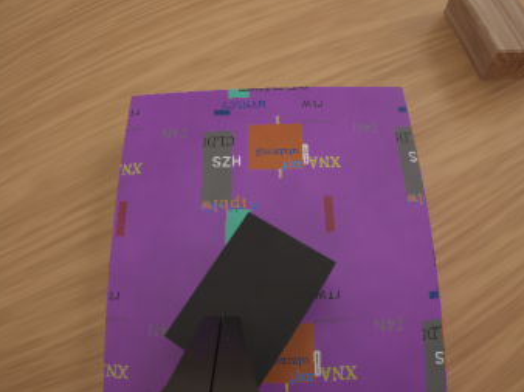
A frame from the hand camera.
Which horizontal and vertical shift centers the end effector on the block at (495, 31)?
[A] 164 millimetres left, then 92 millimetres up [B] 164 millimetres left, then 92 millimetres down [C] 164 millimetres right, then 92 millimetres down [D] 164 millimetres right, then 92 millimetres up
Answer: D
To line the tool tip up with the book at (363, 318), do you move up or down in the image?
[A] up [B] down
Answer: B
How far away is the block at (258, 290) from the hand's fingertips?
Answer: 21 millimetres
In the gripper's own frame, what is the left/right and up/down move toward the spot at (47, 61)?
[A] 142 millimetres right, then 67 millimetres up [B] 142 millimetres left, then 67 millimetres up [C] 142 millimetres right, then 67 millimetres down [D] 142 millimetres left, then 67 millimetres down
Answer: B
